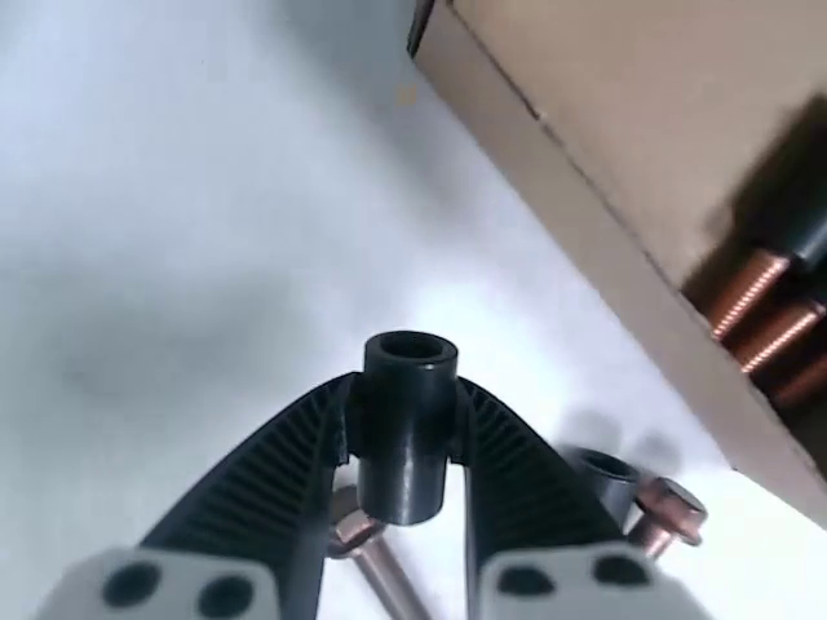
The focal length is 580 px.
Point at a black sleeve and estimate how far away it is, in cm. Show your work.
Position in the image: (410, 446)
Edges: (398, 525), (405, 331)
Size in the image = sqrt((405 - 398)^2 + (525 - 331)^2) = 194 px
True size ≈ 4.2 cm
Distance from the camera = focal length * true size / size in the image = 580 * 4.2 / 194 = 12.6 cm
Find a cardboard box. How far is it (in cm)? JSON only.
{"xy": [543, 169], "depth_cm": 11.6}
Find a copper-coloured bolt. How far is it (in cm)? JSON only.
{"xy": [368, 549], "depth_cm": 15.9}
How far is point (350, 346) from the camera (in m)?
0.153
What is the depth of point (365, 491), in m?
0.129
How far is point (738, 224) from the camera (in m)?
0.154
